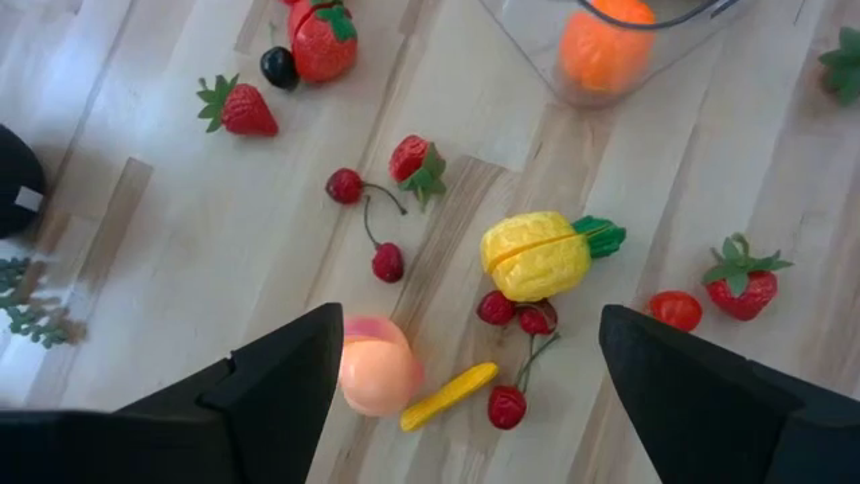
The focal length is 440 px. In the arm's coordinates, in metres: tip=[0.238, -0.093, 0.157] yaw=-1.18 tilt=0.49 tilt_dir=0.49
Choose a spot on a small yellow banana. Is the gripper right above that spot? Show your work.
Small yellow banana: pixel (449, 395)
Spot straight below the gripper: (466, 313)
Gap right in the picture ≈ -0.010 m
Gap up in the picture ≈ -0.048 m
Picture right, in the arm's axes = (cos(yaw), sin(yaw)) = (cos(-1.18), sin(-1.18)) = (0.381, -0.925)
Picture up, in the arm's axes = (-sin(yaw), cos(yaw)) = (0.925, 0.381)
Move = gap right * picture right + gap up * picture up = -0.010 * (0.381, -0.925) + (-0.048) * (0.925, 0.381) = (-0.048, -0.009) m
Target = tip + move = (0.238, -0.093) + (-0.048, -0.009) = (0.190, -0.102) m
Length of the move = sqrt((-0.048)^2 + (-0.009)^2) = 0.049 m
Lined up (within 0.02 m)? 0.049 >= 0.02, so no
